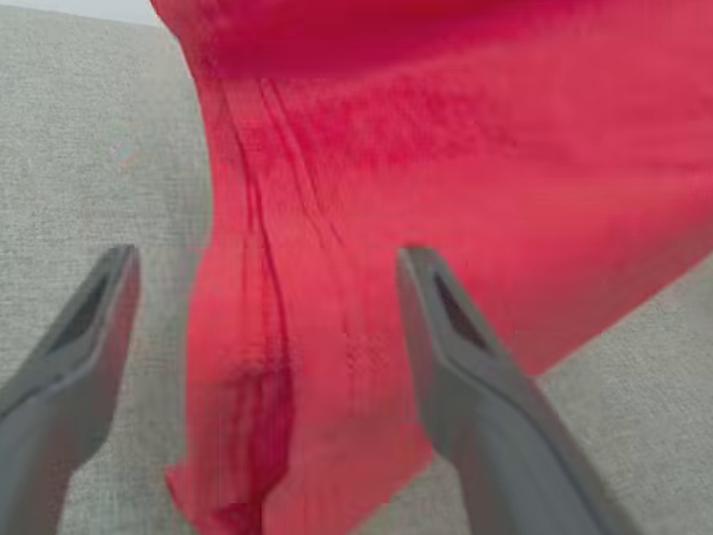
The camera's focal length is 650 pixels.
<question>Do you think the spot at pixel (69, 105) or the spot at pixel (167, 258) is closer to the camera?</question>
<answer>spot at pixel (167, 258)</answer>
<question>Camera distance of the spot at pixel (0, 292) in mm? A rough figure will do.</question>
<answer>198</answer>
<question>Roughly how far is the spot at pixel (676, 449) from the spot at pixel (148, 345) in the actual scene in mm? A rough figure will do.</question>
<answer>211</answer>
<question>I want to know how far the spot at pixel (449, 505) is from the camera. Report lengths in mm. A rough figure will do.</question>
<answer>219</answer>
